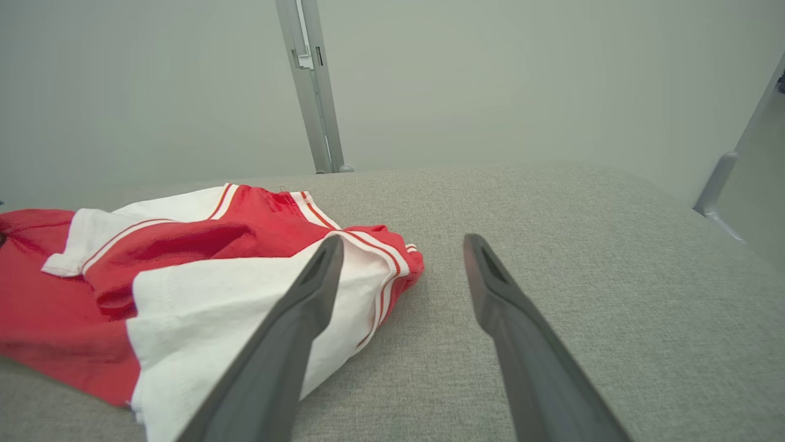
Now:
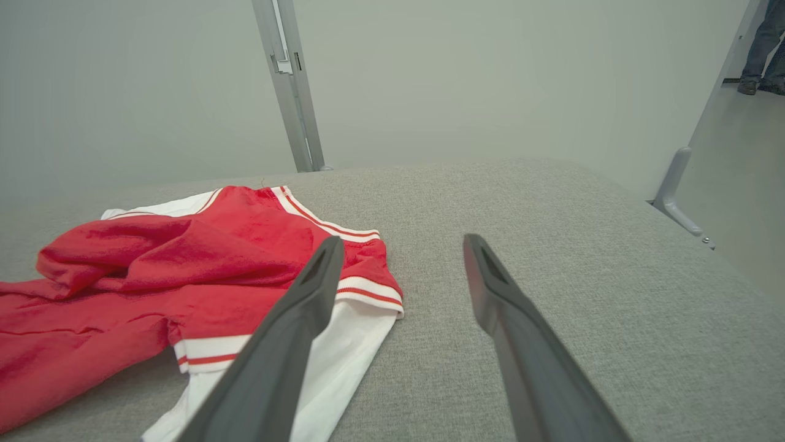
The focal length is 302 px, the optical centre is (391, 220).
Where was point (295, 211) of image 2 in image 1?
[317, 220]
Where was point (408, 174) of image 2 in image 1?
[436, 179]
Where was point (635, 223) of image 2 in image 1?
[699, 243]
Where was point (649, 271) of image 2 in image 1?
[723, 304]
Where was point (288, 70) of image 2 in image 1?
[309, 65]
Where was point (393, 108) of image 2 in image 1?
[417, 106]
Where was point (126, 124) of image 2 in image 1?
[145, 120]
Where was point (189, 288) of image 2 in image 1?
hidden
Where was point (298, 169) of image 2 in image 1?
[316, 168]
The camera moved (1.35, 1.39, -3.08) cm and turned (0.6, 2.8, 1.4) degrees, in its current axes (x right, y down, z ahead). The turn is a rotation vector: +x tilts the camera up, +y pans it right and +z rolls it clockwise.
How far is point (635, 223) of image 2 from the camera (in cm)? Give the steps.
Match in image 1: (699, 243)
Lens distortion: too large to triangulate
Depth ≈ 30.6 cm
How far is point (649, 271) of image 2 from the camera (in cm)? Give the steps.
Match in image 1: (723, 304)
Lens distortion: too large to triangulate
Depth ≈ 24.5 cm
